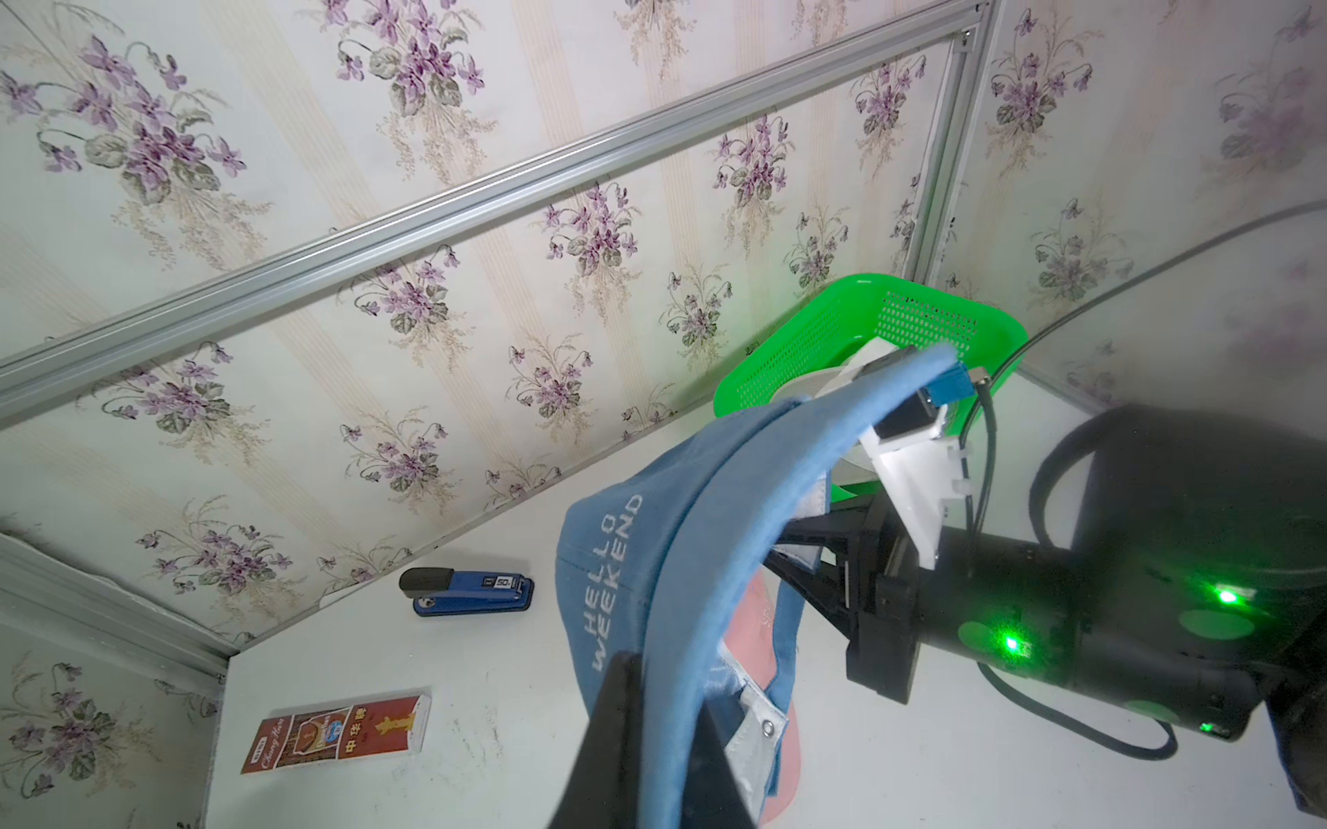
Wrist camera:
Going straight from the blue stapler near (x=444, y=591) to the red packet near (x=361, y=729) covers 14.6 cm.
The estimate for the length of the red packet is 19.7 cm.
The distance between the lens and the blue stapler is 55.3 cm.
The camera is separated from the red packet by 49.8 cm.
